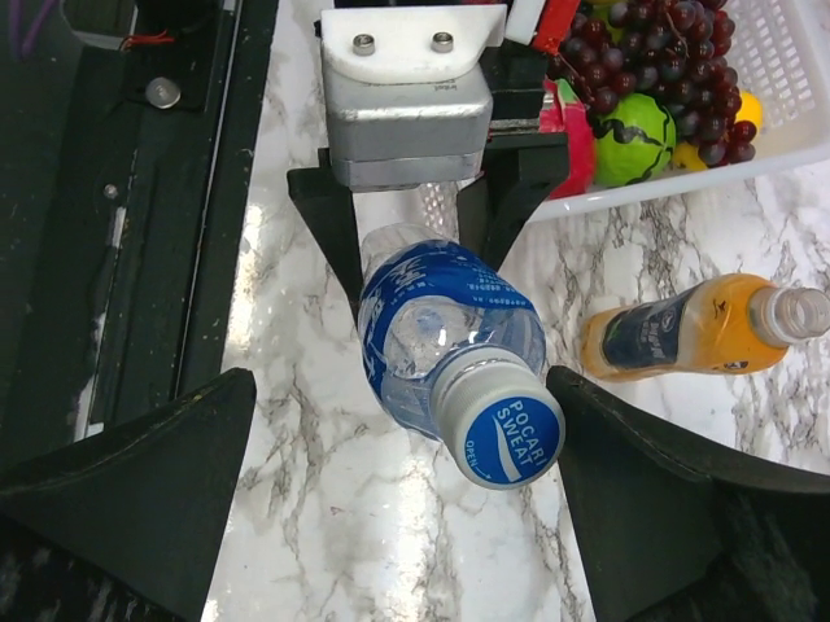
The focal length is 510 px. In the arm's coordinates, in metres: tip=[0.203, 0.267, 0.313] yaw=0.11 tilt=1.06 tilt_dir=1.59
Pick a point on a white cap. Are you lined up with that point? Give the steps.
White cap: at (497, 415)
Where the gripper would land if it went straight down: (392, 383)
Offset right in the picture ≈ 0.021 m
Offset up in the picture ≈ -0.009 m
Picture right, in the arm's axes = (cos(yaw), sin(yaw)) = (cos(0.11), sin(0.11)) = (0.994, 0.110)
Picture up, in the arm's axes = (-sin(yaw), cos(yaw)) = (-0.110, 0.994)
Move = offset right × picture right + offset up × picture up = 0.021 × (0.994, 0.110) + (-0.009) × (-0.110, 0.994) = (0.022, -0.007) m
New position = tip + move = (0.203, 0.267) + (0.022, -0.007) = (0.225, 0.260) m
Length of the move = √(0.022² + (-0.007)²) = 0.023 m
Lined up (within 0.02 m)? 0.023 ≥ 0.02, so no
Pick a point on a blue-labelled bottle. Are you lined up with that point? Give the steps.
Blue-labelled bottle: at (450, 337)
Where the gripper would land if it went straight down: (392, 383)
Offset right in the picture ≈ 0.017 m
Offset up in the picture ≈ 0.013 m
Picture right, in the arm's axes = (cos(yaw), sin(yaw)) = (cos(0.11), sin(0.11)) = (0.994, 0.110)
Picture up, in the arm's axes = (-sin(yaw), cos(yaw)) = (-0.110, 0.994)
Move = offset right × picture right + offset up × picture up = 0.017 × (0.994, 0.110) + 0.013 × (-0.110, 0.994) = (0.015, 0.015) m
New position = tip + move = (0.203, 0.267) + (0.015, 0.015) = (0.218, 0.282) m
Length of the move = √(0.015² + 0.015²) = 0.021 m
Lined up (within 0.02 m)? 0.021 ≥ 0.02, so no
